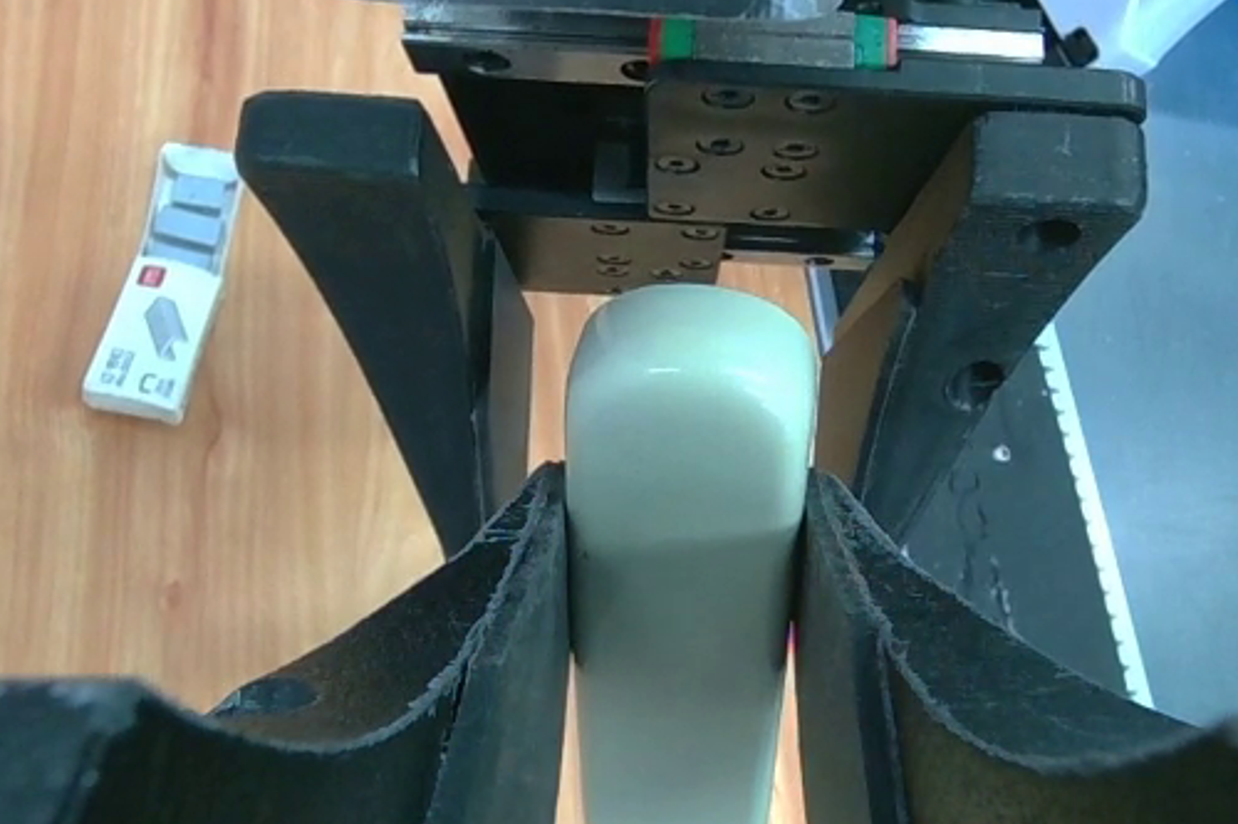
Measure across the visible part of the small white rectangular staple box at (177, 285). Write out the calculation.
True span: about 3.1 cm
Edge pixels: (130, 271), (218, 298)
Apparent span = sqrt((218 - 130)^2 + (298 - 271)^2) = 92 px
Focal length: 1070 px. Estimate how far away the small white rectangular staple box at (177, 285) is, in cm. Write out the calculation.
Distance = focal length * true span / apparent span = 1070 * 3.1 / 92 = 36.1 cm
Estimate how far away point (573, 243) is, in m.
0.182
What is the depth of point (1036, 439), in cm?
50.0
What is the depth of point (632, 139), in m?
0.165
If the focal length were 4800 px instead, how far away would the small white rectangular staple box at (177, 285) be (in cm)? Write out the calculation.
Distance = focal length * true span / apparent span = 4800 * 3.1 / 92 = 161.7 cm
